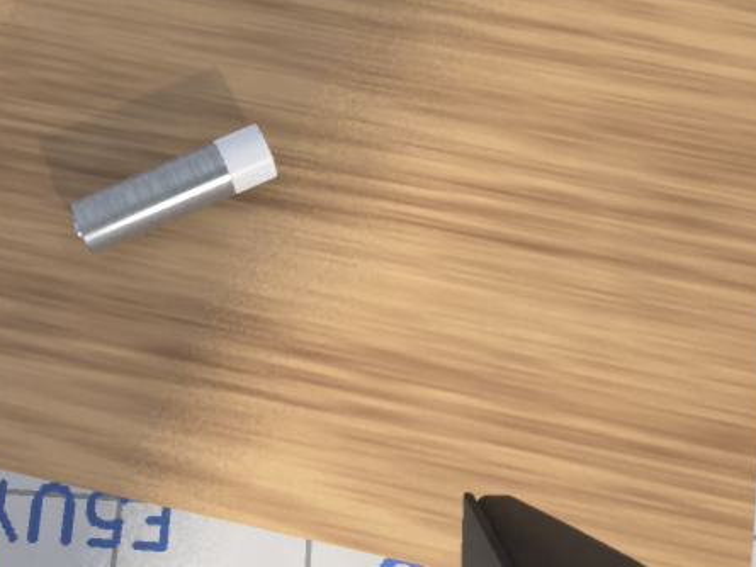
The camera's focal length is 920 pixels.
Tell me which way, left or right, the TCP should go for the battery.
left

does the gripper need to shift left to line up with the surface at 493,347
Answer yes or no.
no

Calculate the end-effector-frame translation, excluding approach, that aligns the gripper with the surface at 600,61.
right 9.6cm / up 7.6cm

